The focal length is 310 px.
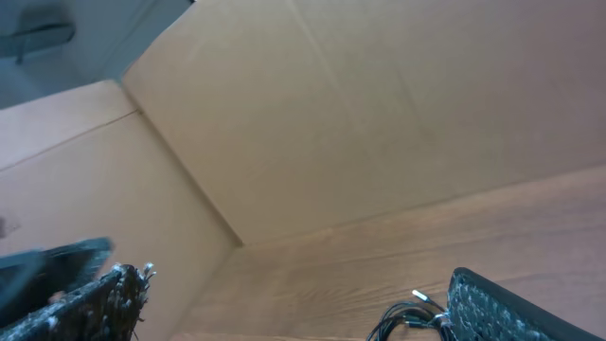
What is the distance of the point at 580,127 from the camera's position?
0.588 meters

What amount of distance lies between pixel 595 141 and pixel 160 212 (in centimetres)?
120.6

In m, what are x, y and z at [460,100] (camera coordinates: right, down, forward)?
(0.340, -0.144, 0.647)

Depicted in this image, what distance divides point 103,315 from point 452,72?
2.287 ft

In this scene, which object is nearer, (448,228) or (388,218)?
(448,228)

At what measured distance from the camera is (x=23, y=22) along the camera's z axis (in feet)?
11.005

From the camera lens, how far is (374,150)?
0.791m

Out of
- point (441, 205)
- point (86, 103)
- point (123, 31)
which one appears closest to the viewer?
point (441, 205)

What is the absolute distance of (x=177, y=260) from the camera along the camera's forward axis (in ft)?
3.571

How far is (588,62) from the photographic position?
0.533 metres

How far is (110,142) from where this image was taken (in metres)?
1.042

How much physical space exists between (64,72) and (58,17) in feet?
2.437

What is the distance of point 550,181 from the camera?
641 millimetres

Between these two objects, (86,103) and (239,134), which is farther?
(86,103)

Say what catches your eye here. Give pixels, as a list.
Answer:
- cables [407, 317]

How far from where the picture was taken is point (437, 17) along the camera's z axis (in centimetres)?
58.4

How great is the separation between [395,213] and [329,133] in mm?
293

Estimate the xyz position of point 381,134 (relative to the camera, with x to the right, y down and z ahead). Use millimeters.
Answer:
(200, -84, 761)
